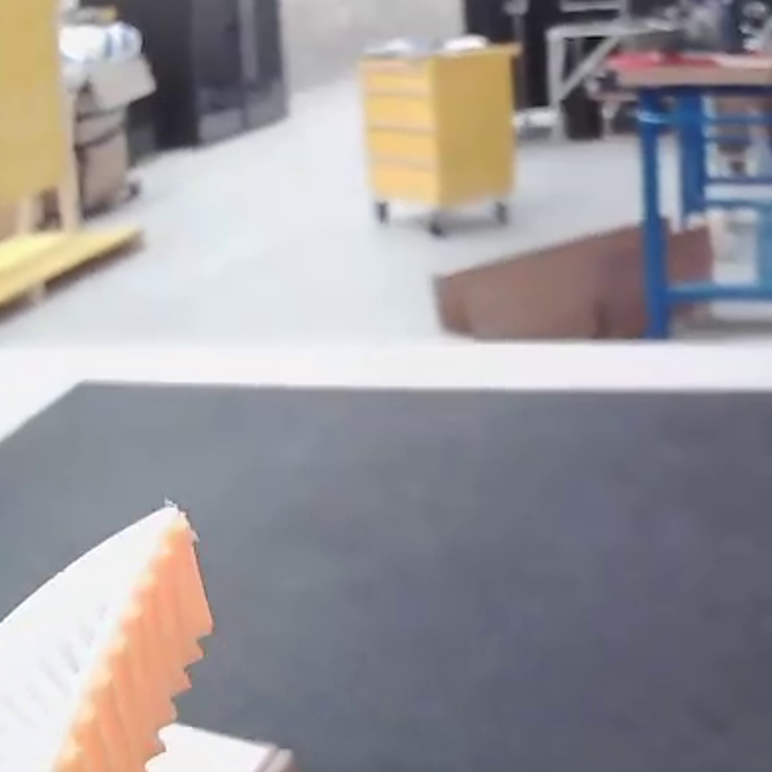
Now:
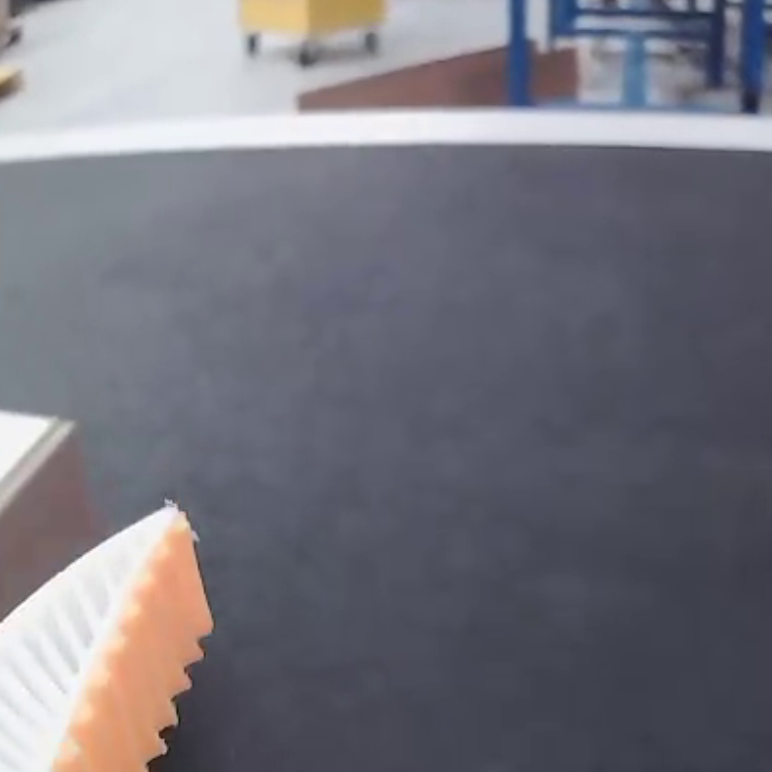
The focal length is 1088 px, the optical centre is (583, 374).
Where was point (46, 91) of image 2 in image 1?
[168, 250]
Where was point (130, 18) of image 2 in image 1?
[254, 176]
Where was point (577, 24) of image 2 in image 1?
[707, 195]
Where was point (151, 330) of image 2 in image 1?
[329, 601]
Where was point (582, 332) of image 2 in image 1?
[740, 613]
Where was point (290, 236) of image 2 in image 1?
[456, 498]
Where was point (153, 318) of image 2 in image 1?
[330, 588]
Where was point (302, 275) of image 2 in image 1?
[472, 545]
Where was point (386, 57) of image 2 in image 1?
[519, 229]
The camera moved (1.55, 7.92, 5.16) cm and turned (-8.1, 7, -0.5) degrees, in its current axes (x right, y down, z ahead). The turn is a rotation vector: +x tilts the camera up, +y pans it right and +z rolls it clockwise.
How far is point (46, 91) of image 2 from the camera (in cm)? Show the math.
Match in image 1: (168, 250)
Lens distortion: too large to triangulate
Estimated depth ~ 430.4 cm
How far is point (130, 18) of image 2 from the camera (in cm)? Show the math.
Match in image 1: (254, 176)
Lens distortion: too large to triangulate
Estimated depth ~ 560.5 cm
